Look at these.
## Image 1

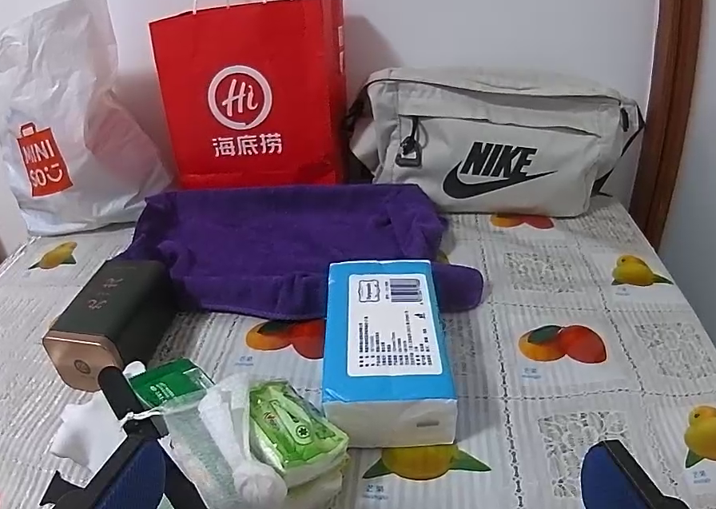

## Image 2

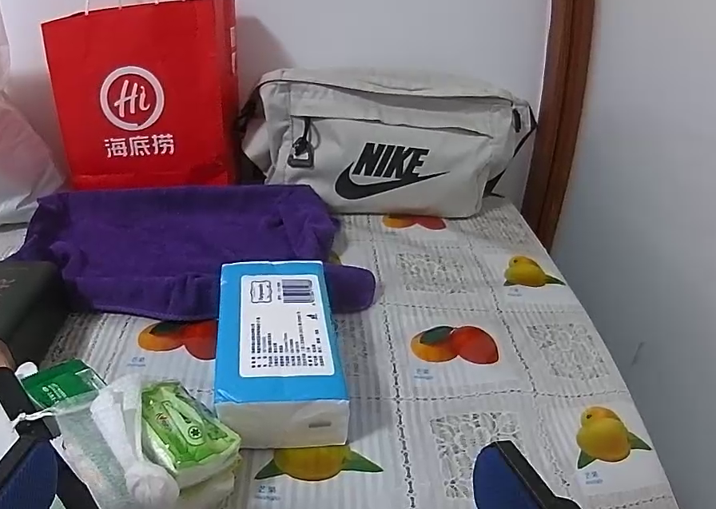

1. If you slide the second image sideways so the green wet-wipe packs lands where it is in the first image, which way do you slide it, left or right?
right
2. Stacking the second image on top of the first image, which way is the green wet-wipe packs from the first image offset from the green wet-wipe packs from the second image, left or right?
right
